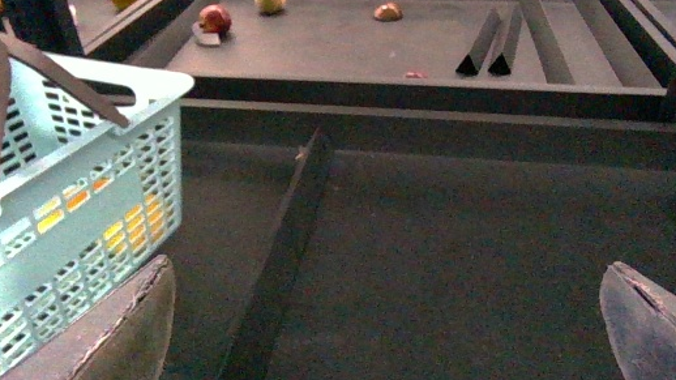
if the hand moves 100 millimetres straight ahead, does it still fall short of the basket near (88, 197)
yes
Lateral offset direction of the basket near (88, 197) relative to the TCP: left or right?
left
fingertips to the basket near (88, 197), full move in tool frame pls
left 235 millimetres, then down 186 millimetres, then forward 302 millimetres
